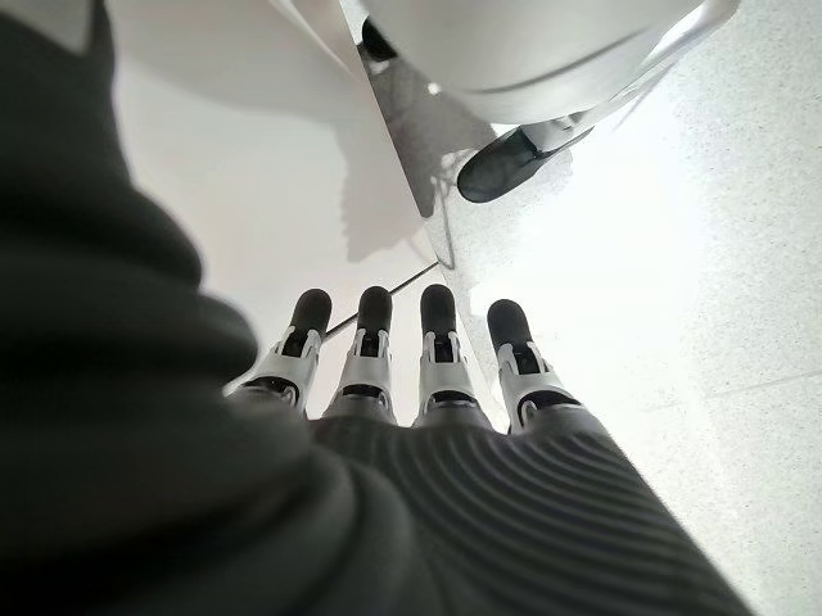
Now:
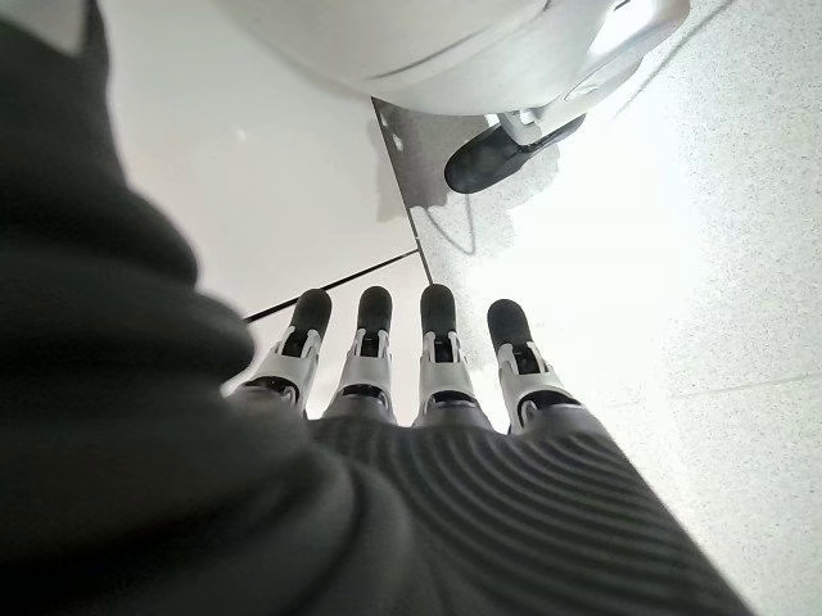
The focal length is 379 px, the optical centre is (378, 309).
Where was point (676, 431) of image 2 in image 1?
[713, 432]
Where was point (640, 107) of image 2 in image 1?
[652, 107]
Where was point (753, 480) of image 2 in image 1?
[794, 476]
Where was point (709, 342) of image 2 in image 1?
[741, 337]
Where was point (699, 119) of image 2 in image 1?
[712, 116]
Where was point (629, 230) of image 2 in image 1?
[650, 229]
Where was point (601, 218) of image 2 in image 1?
[620, 220]
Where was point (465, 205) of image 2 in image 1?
[480, 215]
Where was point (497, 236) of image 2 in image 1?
[514, 244]
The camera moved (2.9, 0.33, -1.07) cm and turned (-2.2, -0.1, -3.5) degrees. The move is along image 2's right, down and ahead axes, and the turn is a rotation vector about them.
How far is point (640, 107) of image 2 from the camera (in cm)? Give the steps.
Match in image 1: (652, 107)
Lens distortion: small
Corrected for the turn = (652, 107) rotated by (2.2, 0.1, 3.5) degrees = (671, 105)
Disparity in x = 671 − 640 = 31 px
Pixels from centre = 671 − 378 = 293 px
Depth = (focal length × move right − pixels from centre × move ahead) / disparity = (379 × 2.9 − 293 × (-1.07)) / 31 = (1099.1 − (-313.51)) / 31 = 1412.61 / 31 = 45.6 cm
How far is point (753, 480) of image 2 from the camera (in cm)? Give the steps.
Match in image 1: (794, 476)
Lens distortion: too large to triangulate
Depth ≈ 48.6 cm
